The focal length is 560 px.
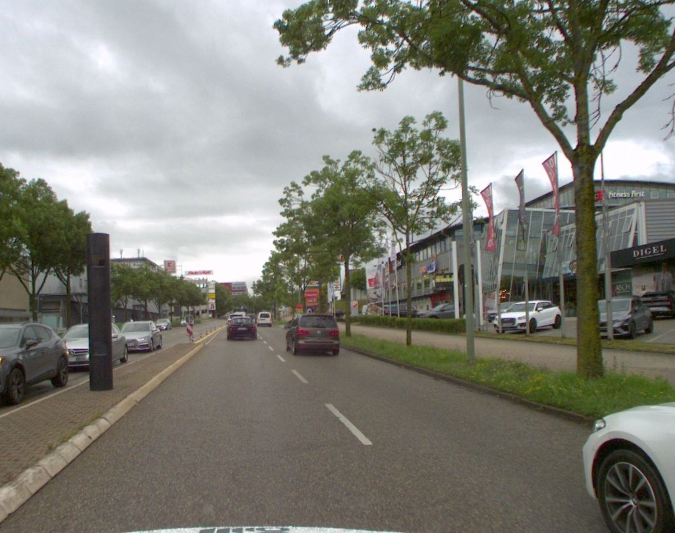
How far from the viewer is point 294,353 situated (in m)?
22.4

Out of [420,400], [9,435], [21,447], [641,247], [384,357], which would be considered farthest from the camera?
[641,247]

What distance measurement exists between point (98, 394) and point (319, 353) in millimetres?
13987

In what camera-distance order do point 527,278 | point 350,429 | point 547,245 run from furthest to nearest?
point 547,245 → point 527,278 → point 350,429

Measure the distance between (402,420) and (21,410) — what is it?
5734mm

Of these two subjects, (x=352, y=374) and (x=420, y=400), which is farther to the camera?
(x=352, y=374)

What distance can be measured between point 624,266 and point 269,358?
31.4m

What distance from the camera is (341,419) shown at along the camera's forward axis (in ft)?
26.9

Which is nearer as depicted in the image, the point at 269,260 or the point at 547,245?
the point at 269,260

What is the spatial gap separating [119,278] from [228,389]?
61.2 metres

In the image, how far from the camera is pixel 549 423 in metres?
8.23

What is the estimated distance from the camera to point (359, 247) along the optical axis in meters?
30.8

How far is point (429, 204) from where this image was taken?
806 inches

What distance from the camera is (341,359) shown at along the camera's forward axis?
63.6 ft

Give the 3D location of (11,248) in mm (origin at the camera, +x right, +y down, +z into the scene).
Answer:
(-20973, -1238, 33119)

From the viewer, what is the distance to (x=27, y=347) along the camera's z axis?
32.6 feet

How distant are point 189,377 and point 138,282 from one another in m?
58.8

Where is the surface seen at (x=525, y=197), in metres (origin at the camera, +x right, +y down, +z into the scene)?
(7.43, -2.71, 25.47)

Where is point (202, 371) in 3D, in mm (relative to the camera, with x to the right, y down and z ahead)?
(-3763, 2848, 14869)

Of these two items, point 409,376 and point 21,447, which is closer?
point 21,447

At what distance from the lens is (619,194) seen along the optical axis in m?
79.9

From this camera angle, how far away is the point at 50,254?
37.2 meters

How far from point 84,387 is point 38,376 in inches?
36.9
